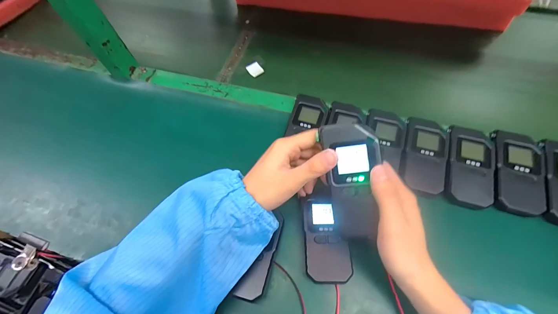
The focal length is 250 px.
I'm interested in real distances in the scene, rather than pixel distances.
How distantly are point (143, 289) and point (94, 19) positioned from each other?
39.3cm

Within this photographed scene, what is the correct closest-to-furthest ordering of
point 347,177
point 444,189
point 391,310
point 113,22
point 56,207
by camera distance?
point 347,177 → point 391,310 → point 444,189 → point 56,207 → point 113,22

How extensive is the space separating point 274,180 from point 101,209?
28.1 cm

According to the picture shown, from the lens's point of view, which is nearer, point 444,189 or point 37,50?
point 444,189

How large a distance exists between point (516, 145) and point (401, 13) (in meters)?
0.33

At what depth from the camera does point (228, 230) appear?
257 millimetres

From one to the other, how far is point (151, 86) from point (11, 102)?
25.3 centimetres

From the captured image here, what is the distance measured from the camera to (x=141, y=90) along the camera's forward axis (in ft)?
1.53

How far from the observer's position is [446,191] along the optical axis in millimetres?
334

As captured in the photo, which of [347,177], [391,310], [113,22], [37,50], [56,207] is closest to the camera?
[347,177]

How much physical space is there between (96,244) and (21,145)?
0.760 feet

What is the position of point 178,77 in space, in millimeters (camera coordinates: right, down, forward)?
(-190, -150, 472)

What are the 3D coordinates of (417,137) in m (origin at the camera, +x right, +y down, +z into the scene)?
(0.203, -0.029, 0.365)

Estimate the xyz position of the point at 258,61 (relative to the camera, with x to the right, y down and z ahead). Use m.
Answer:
(-0.042, -0.192, 0.499)

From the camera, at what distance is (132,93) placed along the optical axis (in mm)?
464

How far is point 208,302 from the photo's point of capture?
0.26 meters

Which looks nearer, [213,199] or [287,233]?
[213,199]

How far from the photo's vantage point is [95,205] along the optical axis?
36.8cm

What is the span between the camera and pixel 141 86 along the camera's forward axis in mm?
468

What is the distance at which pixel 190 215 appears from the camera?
0.888ft

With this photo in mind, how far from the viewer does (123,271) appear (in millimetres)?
267

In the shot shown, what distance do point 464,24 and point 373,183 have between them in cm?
45.3

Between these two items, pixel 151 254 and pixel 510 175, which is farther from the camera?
pixel 510 175
